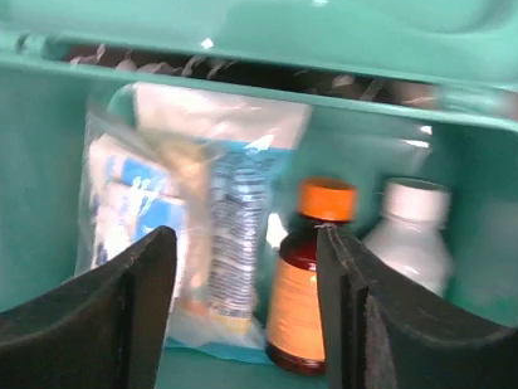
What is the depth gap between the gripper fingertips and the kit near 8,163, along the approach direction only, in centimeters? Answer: 6.1 centimeters.
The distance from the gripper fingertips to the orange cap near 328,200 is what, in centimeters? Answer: 10.3 centimeters.
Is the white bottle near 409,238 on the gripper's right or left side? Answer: Right.
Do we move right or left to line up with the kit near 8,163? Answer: Left.
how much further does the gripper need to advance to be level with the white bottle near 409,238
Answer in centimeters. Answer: 4.7 centimeters.
